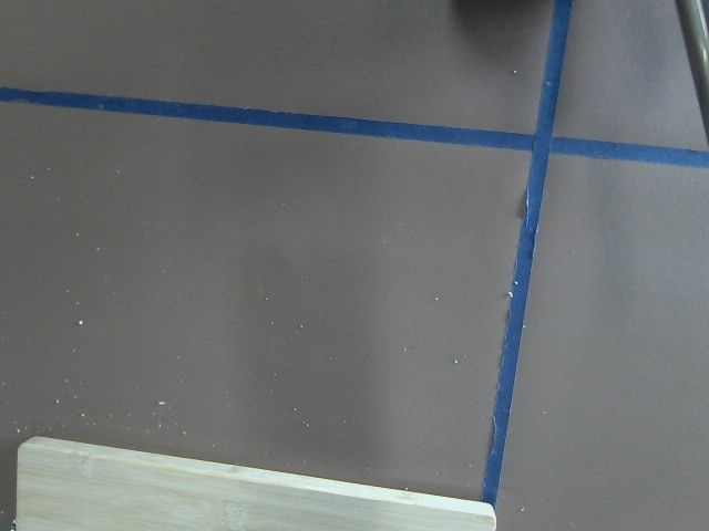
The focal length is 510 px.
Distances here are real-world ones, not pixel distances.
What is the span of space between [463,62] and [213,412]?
28.5cm

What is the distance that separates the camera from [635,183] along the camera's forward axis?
0.313m

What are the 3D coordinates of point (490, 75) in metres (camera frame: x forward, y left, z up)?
(0.315, -0.083, 0.116)

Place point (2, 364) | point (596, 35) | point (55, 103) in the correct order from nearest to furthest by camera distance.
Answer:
1. point (596, 35)
2. point (55, 103)
3. point (2, 364)

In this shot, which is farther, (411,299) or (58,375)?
(58,375)

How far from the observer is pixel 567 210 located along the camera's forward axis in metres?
0.319

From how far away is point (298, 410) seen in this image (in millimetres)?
351

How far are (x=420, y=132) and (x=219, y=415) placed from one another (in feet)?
0.772

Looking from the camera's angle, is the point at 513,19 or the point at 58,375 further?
the point at 58,375

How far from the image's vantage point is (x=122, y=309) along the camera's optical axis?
1.175ft

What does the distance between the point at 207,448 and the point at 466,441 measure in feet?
0.590

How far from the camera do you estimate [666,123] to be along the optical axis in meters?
0.307

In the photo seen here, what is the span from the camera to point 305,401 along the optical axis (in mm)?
350

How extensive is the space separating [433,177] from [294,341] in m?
0.143

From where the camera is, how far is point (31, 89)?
1.143 feet

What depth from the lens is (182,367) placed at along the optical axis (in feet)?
1.173

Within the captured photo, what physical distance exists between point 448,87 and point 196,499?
1.045ft

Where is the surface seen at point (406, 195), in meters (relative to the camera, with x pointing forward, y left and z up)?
(0.328, -0.032, 0.044)

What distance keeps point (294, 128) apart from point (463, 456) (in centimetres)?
24.4

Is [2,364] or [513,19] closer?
[513,19]

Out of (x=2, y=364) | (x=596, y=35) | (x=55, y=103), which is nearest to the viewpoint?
(x=596, y=35)

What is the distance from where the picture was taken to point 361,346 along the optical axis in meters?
0.342

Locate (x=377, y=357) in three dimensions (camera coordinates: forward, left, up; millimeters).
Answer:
(342, -14, -63)
